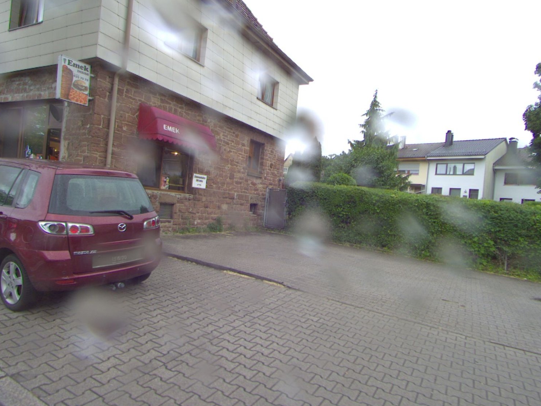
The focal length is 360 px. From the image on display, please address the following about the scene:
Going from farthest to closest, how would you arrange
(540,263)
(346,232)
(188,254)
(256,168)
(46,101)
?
(256,168)
(346,232)
(540,263)
(46,101)
(188,254)

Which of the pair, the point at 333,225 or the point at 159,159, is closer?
the point at 159,159

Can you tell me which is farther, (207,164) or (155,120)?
(207,164)

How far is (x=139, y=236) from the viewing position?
13.9 ft

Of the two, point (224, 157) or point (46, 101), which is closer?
point (46, 101)

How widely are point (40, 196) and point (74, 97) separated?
5.17m

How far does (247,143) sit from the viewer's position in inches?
535

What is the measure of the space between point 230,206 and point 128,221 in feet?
28.5

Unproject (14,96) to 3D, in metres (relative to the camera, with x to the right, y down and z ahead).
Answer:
(-7.01, -2.81, 9.96)

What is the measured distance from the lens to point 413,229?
466 inches

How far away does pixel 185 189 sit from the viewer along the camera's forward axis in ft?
36.8

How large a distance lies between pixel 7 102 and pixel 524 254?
50.3 ft

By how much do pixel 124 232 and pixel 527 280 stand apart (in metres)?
10.8

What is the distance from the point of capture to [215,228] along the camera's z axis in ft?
39.0

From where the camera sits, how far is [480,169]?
1458 inches

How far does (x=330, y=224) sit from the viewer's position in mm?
13221

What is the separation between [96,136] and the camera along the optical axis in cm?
825

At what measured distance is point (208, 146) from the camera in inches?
414

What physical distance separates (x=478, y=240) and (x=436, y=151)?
3409 cm

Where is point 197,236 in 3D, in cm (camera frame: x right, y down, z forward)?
(-212, 95, 1044)

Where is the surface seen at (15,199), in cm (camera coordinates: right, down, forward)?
(-255, -3, 362)

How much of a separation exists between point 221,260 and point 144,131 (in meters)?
4.11

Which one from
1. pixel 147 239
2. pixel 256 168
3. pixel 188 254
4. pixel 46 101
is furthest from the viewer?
pixel 256 168
